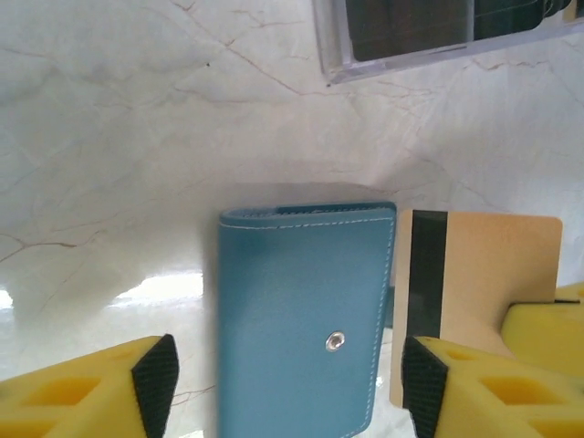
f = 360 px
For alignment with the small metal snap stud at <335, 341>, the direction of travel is right.
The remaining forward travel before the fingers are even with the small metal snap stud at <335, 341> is 4cm.
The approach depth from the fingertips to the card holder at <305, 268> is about 4cm.
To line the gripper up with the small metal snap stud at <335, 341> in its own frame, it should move 2cm to the right and 3cm down.
